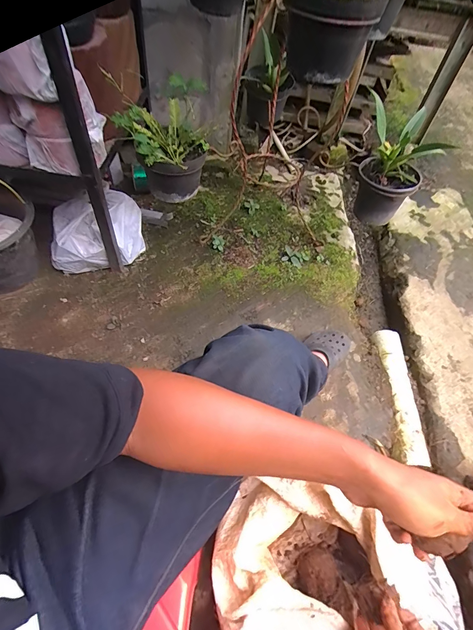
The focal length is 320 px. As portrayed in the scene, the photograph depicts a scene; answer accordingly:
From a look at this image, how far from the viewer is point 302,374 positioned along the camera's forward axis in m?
0.418

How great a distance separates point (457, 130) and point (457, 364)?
151.3 centimetres

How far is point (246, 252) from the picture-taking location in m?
1.122

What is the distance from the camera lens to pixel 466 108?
6.388 ft

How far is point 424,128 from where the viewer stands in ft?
4.388

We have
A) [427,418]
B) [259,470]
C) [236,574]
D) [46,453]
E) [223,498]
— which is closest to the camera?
[46,453]

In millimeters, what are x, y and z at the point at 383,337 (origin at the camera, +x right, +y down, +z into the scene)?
(455, 71, 1002)

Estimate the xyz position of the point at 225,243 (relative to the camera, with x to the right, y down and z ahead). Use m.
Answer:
(-0.038, -0.250, 1.131)

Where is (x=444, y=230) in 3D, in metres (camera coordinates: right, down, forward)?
(0.826, -0.337, 1.281)

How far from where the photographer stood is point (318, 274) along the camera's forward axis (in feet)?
3.597

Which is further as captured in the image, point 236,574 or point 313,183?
point 313,183

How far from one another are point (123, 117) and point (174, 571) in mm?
750

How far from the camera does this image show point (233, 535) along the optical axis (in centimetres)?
57.8

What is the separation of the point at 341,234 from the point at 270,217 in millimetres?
277

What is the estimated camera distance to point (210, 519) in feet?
1.304

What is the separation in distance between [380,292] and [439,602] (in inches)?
35.19

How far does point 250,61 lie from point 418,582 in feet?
4.944

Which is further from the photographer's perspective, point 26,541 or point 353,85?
point 353,85

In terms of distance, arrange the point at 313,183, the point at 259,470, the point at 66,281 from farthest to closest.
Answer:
the point at 313,183, the point at 66,281, the point at 259,470

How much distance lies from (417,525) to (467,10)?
153.2 cm

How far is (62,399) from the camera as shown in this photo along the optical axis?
0.233m

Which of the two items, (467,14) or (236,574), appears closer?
(236,574)

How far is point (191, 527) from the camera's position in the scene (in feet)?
1.219
